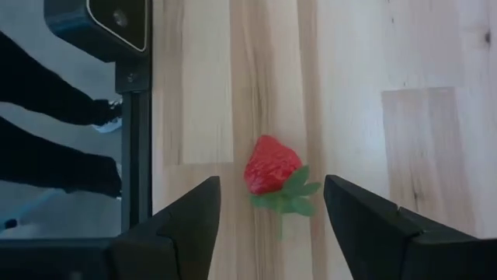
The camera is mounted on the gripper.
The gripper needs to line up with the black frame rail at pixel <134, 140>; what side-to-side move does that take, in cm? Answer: Left 8.7 cm
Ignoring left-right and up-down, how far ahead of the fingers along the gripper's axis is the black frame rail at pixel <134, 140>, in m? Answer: 0.059 m
